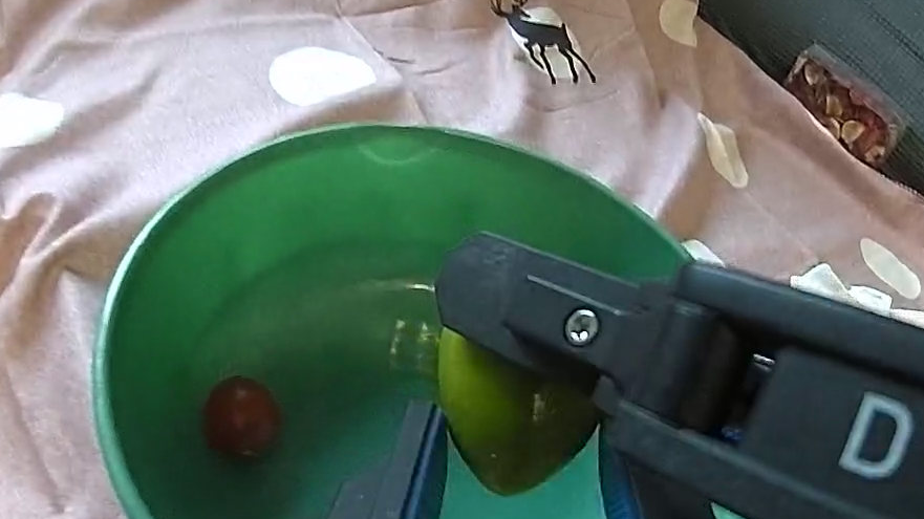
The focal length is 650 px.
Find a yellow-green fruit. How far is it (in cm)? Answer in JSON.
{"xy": [514, 426], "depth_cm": 10.9}
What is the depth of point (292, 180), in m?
0.223
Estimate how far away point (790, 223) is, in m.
0.471
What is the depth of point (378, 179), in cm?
24.6
